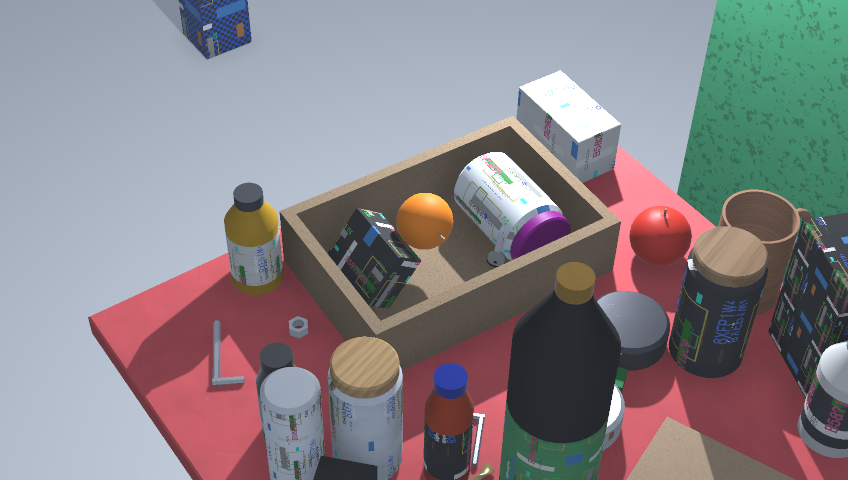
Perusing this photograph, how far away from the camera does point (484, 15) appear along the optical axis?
328.6 cm

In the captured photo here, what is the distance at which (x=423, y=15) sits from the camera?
3283mm

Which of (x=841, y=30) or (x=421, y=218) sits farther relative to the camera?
(x=841, y=30)

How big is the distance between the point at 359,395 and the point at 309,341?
23.3 cm

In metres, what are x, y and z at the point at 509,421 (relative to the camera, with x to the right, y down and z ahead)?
(0.073, 0.154, 1.119)

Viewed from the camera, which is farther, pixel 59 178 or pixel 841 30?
pixel 59 178

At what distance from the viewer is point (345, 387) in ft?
3.745

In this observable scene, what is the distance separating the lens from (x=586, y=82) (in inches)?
122.29

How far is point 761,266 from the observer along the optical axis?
48.79 inches

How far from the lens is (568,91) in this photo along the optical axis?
1.545m

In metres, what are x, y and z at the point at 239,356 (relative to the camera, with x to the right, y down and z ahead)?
(-0.189, 0.119, 1.350)

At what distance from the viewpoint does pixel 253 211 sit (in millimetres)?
1341

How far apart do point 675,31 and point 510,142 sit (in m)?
1.863

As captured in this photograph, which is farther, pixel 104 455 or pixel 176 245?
pixel 176 245

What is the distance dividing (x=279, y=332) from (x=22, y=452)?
1166 mm

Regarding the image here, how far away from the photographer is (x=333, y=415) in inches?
46.67

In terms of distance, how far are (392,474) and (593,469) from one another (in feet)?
0.666
